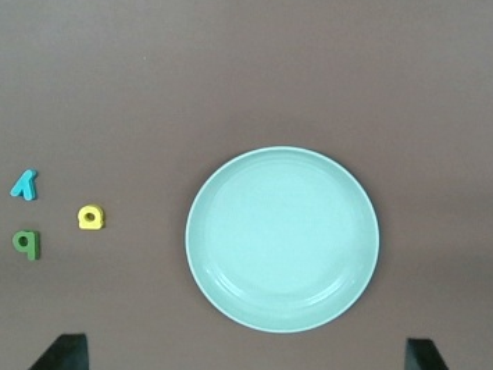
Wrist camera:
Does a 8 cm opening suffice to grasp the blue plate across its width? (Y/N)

N

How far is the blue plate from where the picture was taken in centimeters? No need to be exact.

57 cm

